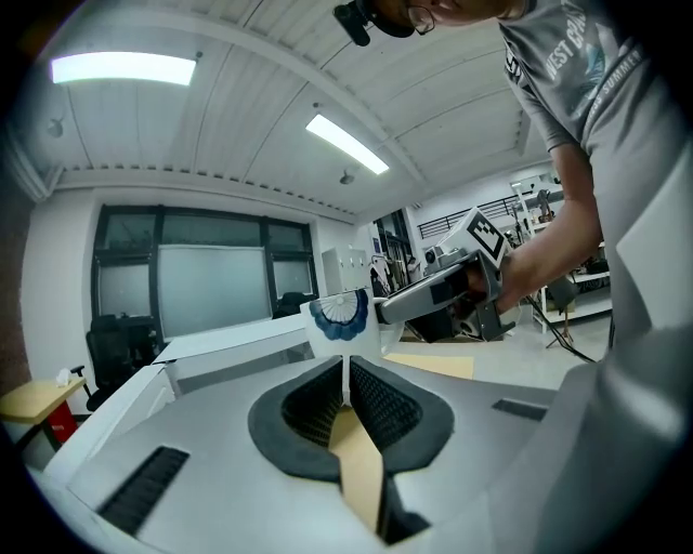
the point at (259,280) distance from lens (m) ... 2.58
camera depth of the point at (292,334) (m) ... 0.31
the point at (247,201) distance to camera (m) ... 2.18
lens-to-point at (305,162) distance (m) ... 2.04
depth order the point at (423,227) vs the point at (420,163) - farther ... point at (423,227)
